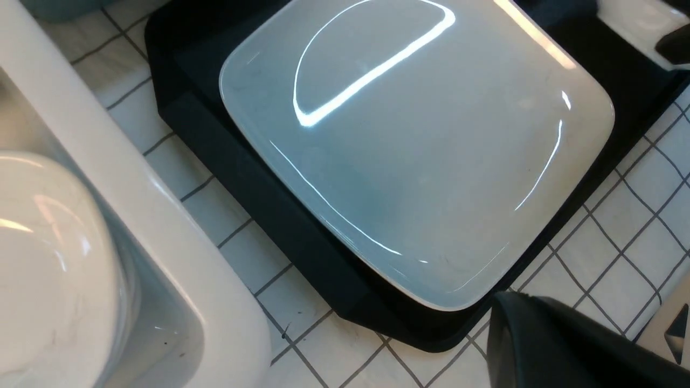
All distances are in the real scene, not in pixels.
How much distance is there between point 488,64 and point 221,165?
22.4cm

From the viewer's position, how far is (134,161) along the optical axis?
0.18 metres

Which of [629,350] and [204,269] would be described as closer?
[629,350]

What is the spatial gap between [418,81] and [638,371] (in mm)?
313

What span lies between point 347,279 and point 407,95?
0.15 m

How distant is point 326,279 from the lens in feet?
1.01

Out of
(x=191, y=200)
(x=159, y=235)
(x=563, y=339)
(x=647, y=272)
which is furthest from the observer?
(x=647, y=272)

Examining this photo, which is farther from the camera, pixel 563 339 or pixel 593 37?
pixel 593 37

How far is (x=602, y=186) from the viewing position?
0.39 metres

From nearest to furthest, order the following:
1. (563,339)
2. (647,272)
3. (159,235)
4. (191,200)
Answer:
(563,339)
(159,235)
(191,200)
(647,272)

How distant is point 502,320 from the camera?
102 mm

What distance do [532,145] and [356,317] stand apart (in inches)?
7.60

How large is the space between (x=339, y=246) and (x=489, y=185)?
12.5cm

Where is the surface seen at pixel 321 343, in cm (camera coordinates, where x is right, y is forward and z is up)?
(-1.7, 31.5, -9.3)

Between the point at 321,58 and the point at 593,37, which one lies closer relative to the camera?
the point at 321,58

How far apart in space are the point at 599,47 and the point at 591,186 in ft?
0.43

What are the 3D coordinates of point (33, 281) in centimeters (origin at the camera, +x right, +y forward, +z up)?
(-14.3, 22.3, -3.7)

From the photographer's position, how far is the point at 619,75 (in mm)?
416

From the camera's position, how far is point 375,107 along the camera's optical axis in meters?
0.36

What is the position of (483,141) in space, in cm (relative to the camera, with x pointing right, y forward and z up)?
(10.4, 37.1, 4.5)

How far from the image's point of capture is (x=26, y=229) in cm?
22.4

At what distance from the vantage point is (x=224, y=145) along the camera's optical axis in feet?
1.04

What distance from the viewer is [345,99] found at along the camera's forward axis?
0.35 meters
